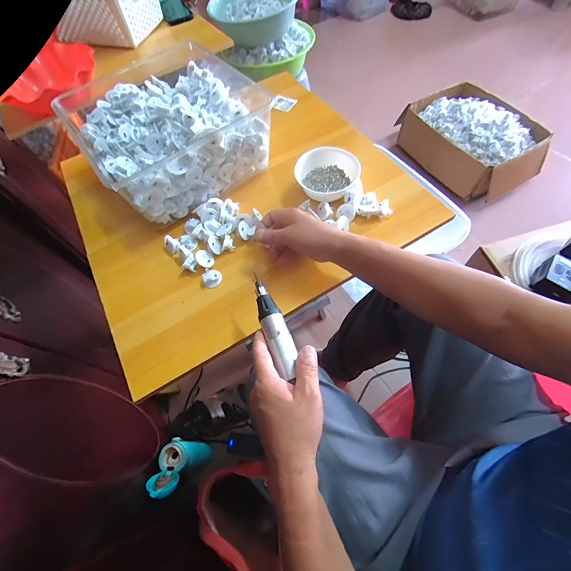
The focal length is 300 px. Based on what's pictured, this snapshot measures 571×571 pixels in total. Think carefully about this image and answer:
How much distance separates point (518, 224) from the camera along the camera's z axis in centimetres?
115.7

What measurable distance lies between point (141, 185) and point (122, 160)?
6.6cm

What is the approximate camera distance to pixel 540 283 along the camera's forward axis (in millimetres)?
593

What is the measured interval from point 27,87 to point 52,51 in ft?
0.324

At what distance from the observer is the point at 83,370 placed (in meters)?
0.616

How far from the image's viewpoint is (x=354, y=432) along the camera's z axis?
42.3 centimetres

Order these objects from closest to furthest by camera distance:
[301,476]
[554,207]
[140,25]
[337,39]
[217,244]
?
[301,476] → [217,244] → [140,25] → [554,207] → [337,39]

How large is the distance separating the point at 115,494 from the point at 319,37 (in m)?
2.029

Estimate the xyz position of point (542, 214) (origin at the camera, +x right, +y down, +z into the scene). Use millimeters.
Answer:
(967, -268, 1142)

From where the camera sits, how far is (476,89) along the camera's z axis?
110.0cm

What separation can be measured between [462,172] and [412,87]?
1.235m

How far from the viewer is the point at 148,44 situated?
0.797 metres

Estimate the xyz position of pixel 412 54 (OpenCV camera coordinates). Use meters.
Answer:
(0.726, -1.317, 1.731)

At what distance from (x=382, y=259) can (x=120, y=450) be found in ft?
2.049

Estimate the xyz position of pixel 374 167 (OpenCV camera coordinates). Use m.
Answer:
(0.180, -0.238, 0.613)

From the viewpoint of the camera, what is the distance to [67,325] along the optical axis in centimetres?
65.2

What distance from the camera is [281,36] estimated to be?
37.76 inches

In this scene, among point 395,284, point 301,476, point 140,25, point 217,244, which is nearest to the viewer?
point 301,476

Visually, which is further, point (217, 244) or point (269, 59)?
point (269, 59)

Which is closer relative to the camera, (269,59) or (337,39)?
(269,59)

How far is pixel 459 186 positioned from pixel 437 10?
1116 mm

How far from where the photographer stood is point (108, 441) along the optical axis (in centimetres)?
59.6

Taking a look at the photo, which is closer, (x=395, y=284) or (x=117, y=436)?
(x=395, y=284)
